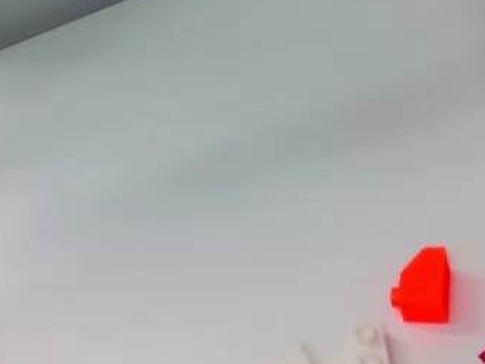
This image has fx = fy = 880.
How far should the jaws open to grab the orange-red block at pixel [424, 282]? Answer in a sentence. Width-wise, the orange-red block at pixel [424, 282] comes in at 2 cm.
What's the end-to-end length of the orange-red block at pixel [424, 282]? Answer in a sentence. The physical length of the orange-red block at pixel [424, 282] comes to roughly 3 cm.
